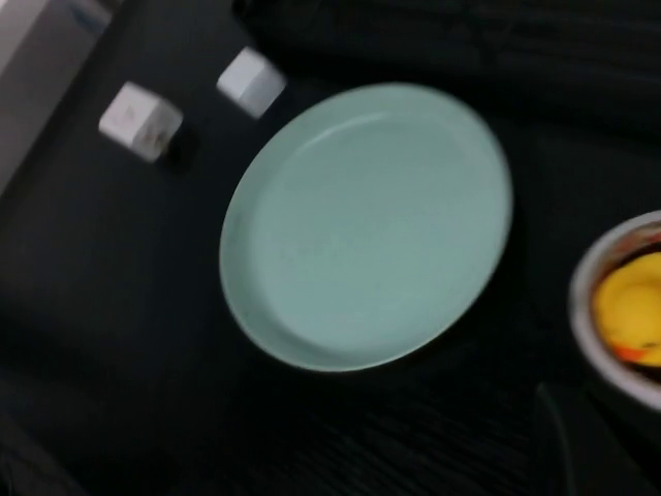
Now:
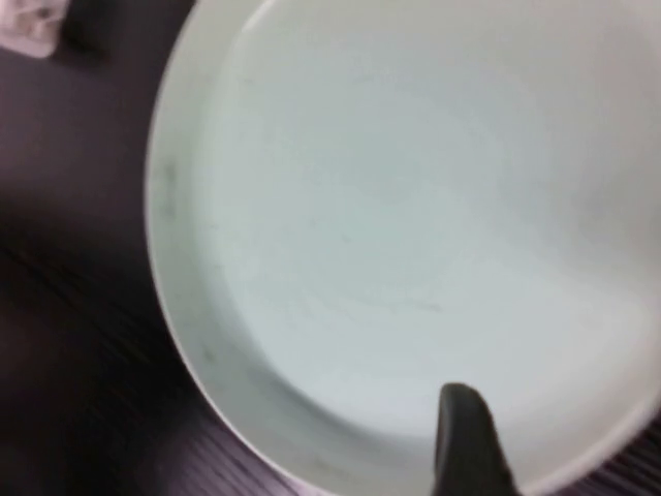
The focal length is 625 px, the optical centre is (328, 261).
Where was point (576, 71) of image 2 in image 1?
[461, 179]
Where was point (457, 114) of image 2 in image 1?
[402, 194]
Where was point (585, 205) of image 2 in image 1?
[460, 238]
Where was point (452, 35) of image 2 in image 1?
[404, 158]
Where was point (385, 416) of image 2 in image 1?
[346, 349]
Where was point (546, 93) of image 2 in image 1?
[446, 188]
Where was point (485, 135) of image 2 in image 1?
[416, 205]
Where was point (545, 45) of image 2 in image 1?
[447, 167]
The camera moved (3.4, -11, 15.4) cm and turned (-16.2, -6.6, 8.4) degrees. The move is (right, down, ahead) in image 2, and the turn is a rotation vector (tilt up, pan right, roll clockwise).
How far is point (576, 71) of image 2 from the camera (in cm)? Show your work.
In image 1: (461, 179)
Lens distortion: small
Without the rotation = (461, 179) rotated by (16.2, 6.6, -8.4) degrees = (525, -46)
Shift in y = -46 − 71 = -117 px
Pixels from centre = -46 − 261 = -307 px
Depth = (focal length × move down − pixels from centre × move ahead) / shift = (625 × (-11) − (-307) × 15.4) / (-117) = (-6875 − (-4727.8)) / (-117) = -2147.2 / (-117) = 18.4 cm
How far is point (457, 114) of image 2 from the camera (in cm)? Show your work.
In image 1: (402, 194)
Lens distortion: small
Without the rotation = (402, 194) rotated by (16.2, 6.6, -8.4) degrees = (460, -16)
Shift in y = -16 − 114 = -130 px
Pixels from centre = -16 − 261 = -277 px
Depth = (focal length × move down − pixels from centre × move ahead) / shift = (625 × (-11) − (-277) × 15.4) / (-130) = (-6875 − (-4265.8)) / (-130) = -2609.2 / (-130) = 20.1 cm
